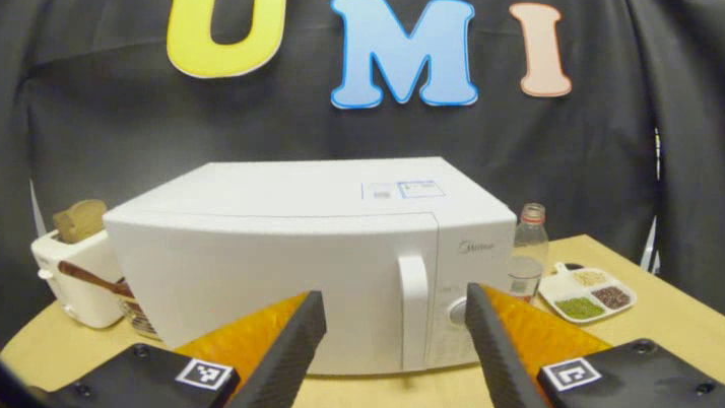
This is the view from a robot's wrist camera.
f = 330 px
| camera range to pixel column 188, row 156 | 67cm |
| estimated depth of pixel column 314, row 267 | 28cm |
| pixel column 641, row 149 camera distance | 68cm |
| pixel column 602, row 12 vs pixel column 417, row 380 nearer camera | pixel column 417, row 380 |
| pixel column 660, row 225 depth estimate | 67cm |
